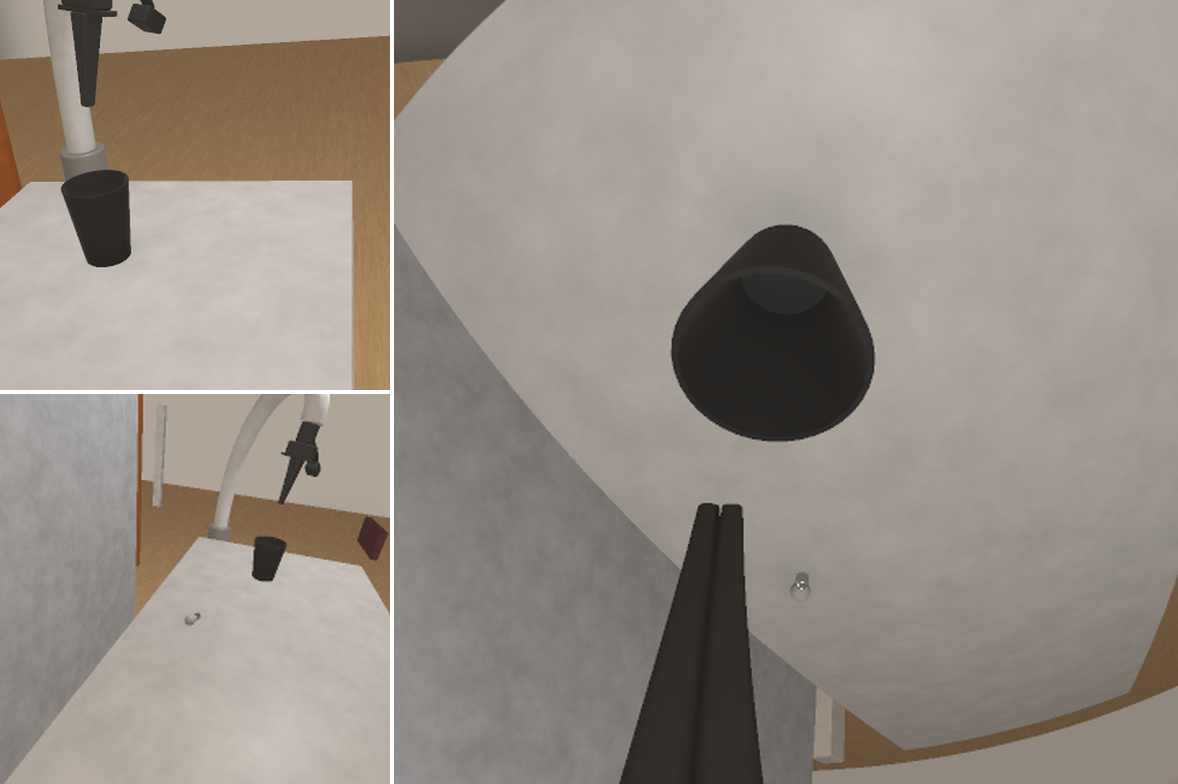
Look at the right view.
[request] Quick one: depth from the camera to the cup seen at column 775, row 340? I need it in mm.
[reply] 290 millimeters
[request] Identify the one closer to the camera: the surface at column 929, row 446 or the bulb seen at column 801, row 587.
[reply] The surface at column 929, row 446
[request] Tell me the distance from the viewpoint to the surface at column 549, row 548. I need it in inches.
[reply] 24.8 inches
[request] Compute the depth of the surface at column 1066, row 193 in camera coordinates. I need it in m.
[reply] 0.252 meters
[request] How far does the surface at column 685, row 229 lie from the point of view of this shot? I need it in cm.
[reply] 28.5 centimeters
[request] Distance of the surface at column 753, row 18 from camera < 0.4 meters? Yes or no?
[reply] Yes
